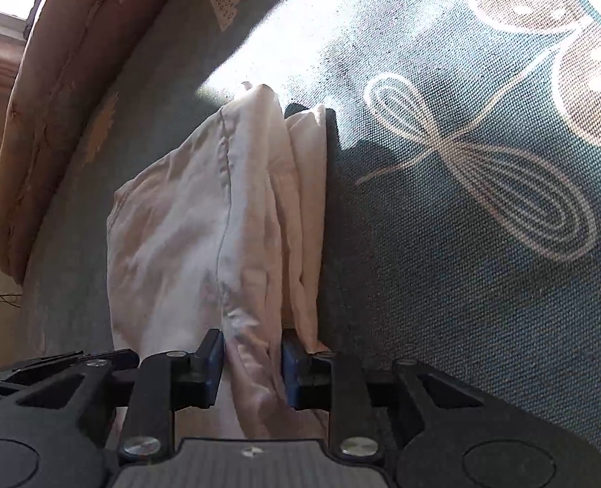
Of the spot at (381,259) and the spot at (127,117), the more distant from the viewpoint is the spot at (127,117).
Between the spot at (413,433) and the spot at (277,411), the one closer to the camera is the spot at (413,433).
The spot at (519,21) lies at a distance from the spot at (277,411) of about 19.0 cm.
